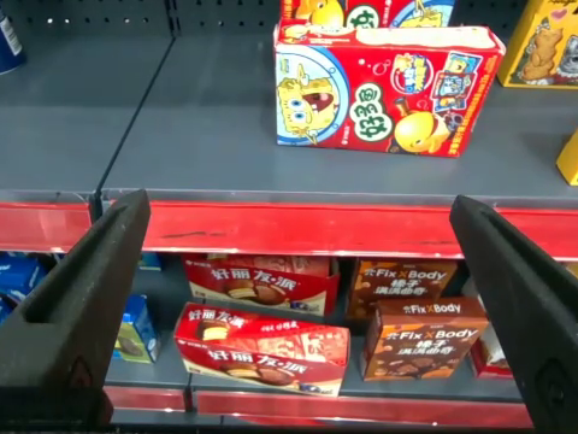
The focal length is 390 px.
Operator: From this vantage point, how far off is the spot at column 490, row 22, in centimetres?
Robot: 53.0 cm from the camera.
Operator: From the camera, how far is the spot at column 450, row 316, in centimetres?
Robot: Roughly 63.2 cm.
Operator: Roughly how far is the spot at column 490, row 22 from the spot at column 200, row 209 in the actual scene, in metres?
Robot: Just about 0.477 m.
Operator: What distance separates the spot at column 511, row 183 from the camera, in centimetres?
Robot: 32.3 cm from the camera.
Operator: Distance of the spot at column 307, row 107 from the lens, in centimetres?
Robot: Somewhere near 31.9 cm.
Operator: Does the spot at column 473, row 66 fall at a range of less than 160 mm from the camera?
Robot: no
